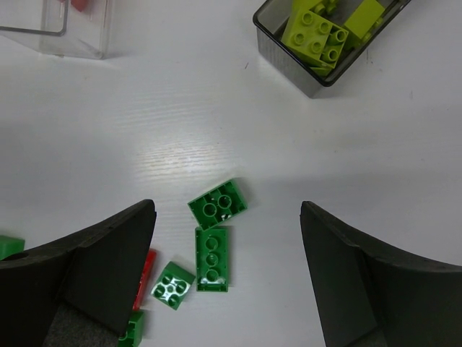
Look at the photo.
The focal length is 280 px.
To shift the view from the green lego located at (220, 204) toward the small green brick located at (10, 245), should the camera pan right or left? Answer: left
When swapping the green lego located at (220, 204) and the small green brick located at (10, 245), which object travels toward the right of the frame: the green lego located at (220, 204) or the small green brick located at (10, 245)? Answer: the small green brick
